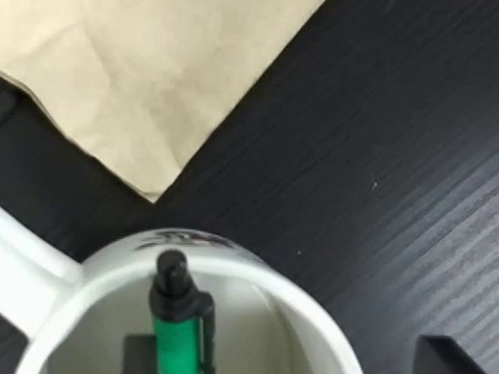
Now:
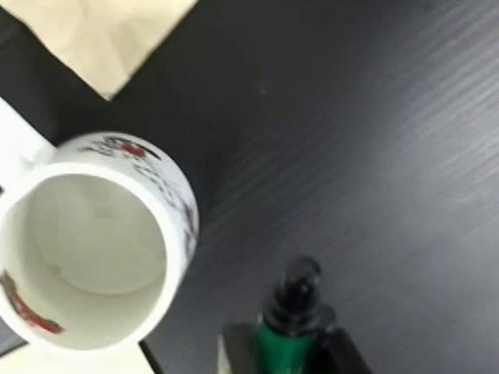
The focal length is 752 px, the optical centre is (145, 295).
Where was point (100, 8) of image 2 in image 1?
[136, 73]
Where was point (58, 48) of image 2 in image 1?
[76, 129]
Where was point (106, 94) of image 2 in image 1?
[150, 194]
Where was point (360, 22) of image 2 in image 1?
out of view
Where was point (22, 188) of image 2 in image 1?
[66, 336]
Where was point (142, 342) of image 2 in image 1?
out of view
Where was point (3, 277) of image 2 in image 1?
out of view
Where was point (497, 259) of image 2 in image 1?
out of view
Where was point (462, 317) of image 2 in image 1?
out of view
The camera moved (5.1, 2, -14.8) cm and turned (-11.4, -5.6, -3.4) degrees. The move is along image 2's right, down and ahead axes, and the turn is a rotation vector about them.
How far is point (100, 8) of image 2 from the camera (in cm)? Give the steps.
In image 1: (136, 73)
Lens distortion: small
With the camera's turn undone = (136, 73) rotated by (11.4, 5.6, 3.4) degrees = (231, -102)
Parallax in x = 231 - 100 = 131 px
Pixels from centre = 231 - 145 = 86 px
Depth = (focal length * move right - pixels from centre * move ahead) / parallax = (752 * 5.1 - 86 * (-14.8)) / 131 = (3835.2 - (-1272.8)) / 131 = 5108 / 131 = 39.0 cm
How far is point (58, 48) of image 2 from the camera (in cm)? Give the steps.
In image 1: (76, 129)
Lens distortion: small
With the camera's turn undone = (76, 129) rotated by (11.4, 5.6, 3.4) degrees = (163, -38)
Parallax in x = 163 - 58 = 105 px
Pixels from centre = 163 - 145 = 18 px
Depth = (focal length * move right - pixels from centre * move ahead) / parallax = (752 * 5.1 - 18 * (-14.8)) / 105 = (3835.2 - (-266.4)) / 105 = 4101.6 / 105 = 39.1 cm
